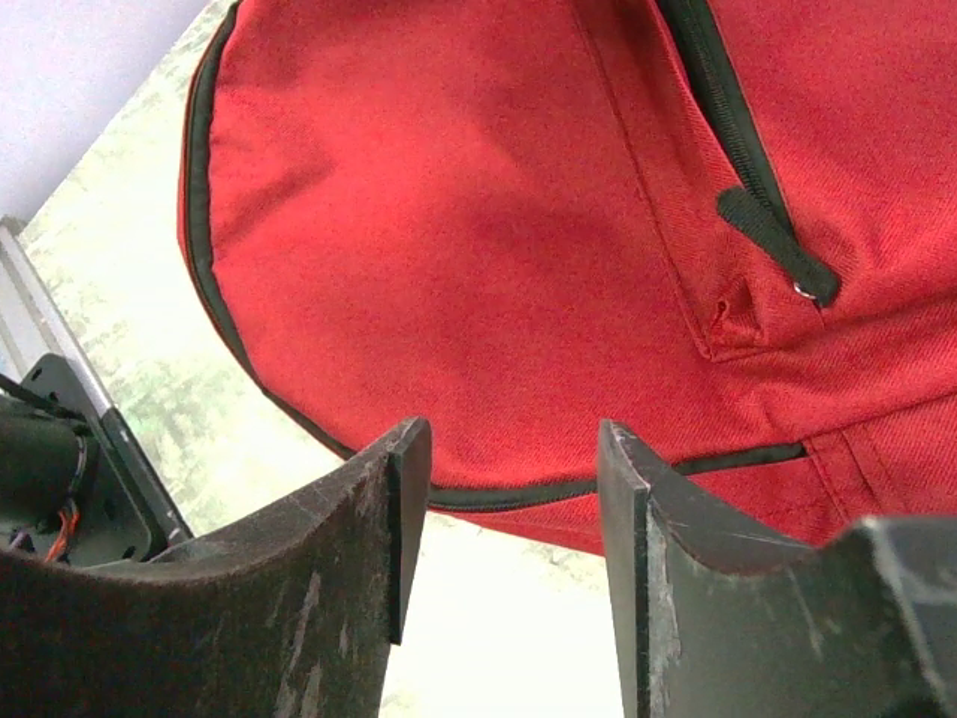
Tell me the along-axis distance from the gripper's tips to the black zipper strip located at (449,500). 22 mm
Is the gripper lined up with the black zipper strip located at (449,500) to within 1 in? no
